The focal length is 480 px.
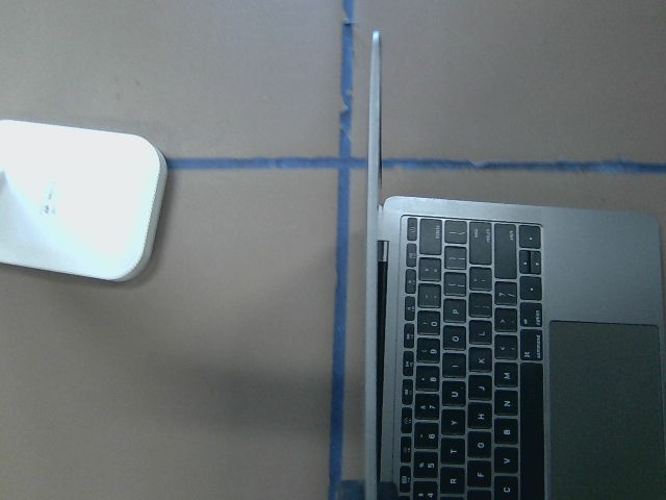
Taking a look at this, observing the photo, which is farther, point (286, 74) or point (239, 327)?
point (286, 74)

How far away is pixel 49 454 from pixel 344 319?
260 mm

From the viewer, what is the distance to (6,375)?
1.309 ft

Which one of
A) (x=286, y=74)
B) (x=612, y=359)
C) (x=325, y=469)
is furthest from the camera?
(x=286, y=74)

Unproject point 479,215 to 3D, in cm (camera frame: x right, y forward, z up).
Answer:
(10.5, 34.9, 2.7)

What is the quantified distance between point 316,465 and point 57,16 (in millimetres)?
463

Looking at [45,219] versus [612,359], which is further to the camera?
[45,219]

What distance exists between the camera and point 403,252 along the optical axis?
1.111 feet

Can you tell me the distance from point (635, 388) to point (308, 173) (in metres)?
0.29

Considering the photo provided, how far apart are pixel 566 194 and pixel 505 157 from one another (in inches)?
2.17

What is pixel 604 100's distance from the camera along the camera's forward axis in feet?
1.28

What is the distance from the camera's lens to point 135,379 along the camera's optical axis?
0.39m

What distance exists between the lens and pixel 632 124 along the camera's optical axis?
384mm

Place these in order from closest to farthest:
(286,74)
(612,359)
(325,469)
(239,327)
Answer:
(612,359) < (325,469) < (239,327) < (286,74)

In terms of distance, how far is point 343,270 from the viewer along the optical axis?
38.5cm

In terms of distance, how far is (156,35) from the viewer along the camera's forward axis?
43.8cm

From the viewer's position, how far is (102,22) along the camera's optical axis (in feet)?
1.46

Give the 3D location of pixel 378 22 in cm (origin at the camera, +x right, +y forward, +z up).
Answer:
(3.9, 41.9, 20.0)

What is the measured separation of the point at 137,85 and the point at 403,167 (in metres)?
0.25

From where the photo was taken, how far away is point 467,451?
31.5 cm

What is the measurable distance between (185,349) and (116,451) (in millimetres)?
95

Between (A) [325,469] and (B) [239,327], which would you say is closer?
(A) [325,469]

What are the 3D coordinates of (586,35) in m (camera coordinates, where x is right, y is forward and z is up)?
(0.210, 0.400, 0.180)
